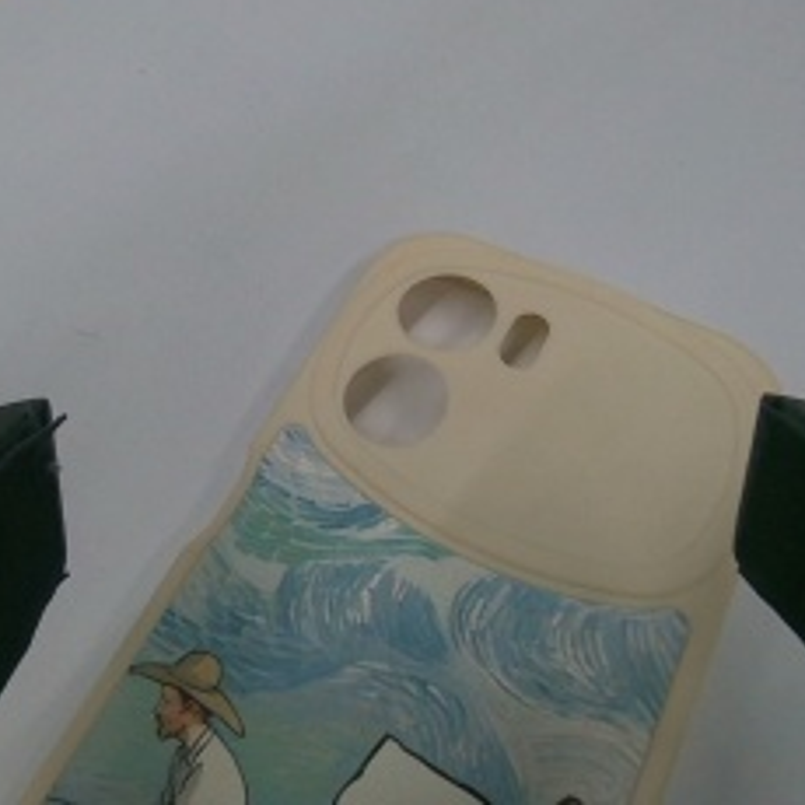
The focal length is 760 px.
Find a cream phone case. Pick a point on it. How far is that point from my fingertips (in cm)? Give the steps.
Where the fingertips would meet: at (381, 434), depth ≈ 11.4 cm
Cream phone case: at (425, 635), depth ≈ 11.6 cm
Ahead = object depth - fingertip depth = 11.6 - 11.4 = 0.2 cm
Right of the fingertips ≈ 0.7 cm
Down from the fingertips ≈ 3.1 cm
Total distance = √(ahead² + right² + down²) = √(0.2² + 0.7² + 3.1²) = 3.2 cm
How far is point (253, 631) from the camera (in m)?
0.119
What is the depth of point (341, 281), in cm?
16.4
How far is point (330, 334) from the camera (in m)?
0.146
